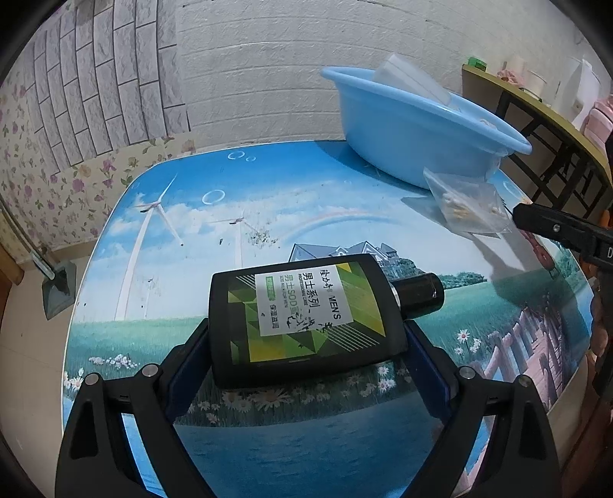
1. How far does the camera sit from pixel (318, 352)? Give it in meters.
0.092 m
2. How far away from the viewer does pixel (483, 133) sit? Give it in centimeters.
11.5 cm
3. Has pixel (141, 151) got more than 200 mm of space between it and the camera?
yes
